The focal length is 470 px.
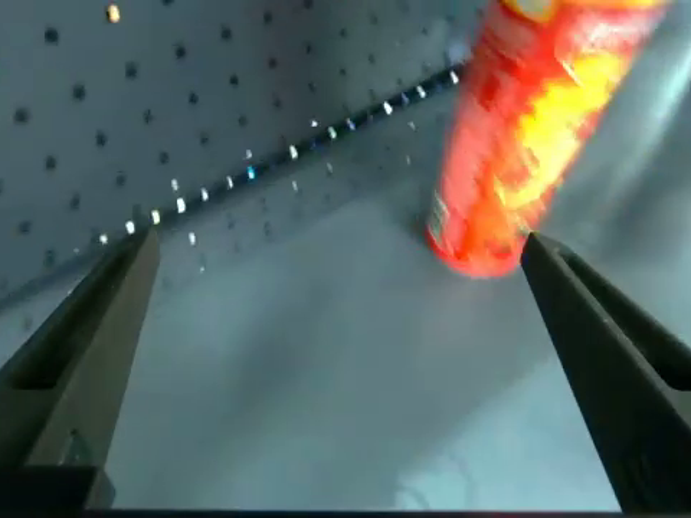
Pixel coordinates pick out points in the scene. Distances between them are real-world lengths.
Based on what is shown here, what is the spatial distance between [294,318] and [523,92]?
0.151 meters

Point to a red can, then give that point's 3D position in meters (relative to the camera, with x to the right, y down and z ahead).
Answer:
(520, 144), at (0.075, -0.049, 0.211)

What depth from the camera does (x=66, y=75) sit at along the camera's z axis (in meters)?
0.165

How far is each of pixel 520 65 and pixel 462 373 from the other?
0.142 metres

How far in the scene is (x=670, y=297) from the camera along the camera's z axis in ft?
0.932

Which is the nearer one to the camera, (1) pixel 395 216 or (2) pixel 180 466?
(2) pixel 180 466

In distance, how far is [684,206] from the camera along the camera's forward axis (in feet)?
1.110

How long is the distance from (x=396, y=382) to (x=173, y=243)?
0.444ft

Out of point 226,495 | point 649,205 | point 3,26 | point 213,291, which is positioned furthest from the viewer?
point 649,205

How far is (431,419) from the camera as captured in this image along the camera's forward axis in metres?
0.223

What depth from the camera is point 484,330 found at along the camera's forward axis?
258 millimetres

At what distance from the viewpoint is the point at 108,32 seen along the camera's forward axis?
0.540 ft

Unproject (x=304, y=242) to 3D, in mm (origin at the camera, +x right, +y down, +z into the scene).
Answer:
(-26, -10, 290)

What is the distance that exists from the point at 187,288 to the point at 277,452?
0.104 meters

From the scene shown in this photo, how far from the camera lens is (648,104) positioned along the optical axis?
42.3 cm

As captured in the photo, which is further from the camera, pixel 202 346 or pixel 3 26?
pixel 202 346

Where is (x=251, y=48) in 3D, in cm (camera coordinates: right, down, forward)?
(-4.2, -9.4, 21.0)

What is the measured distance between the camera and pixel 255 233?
27.6 cm
